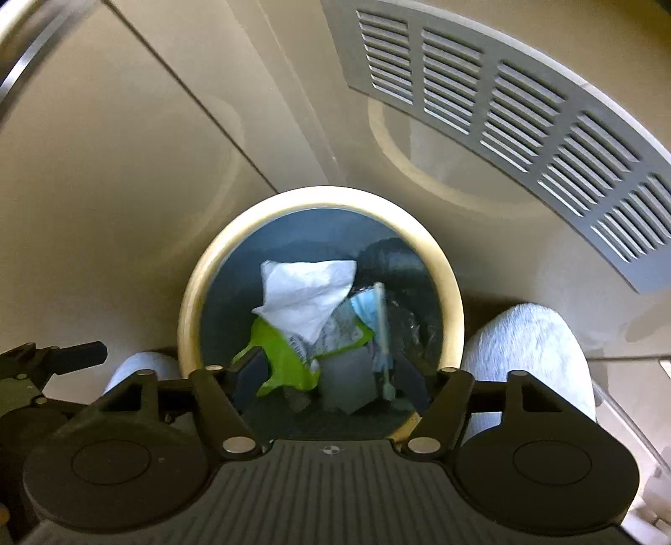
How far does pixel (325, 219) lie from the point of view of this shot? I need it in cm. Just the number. 33.7
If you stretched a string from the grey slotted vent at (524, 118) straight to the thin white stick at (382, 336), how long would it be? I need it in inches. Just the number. 15.3
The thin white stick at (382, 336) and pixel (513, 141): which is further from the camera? thin white stick at (382, 336)
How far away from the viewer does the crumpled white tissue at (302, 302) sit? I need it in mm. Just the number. 408
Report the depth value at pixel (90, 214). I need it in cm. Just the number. 20.4
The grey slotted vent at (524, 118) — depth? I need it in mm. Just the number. 113
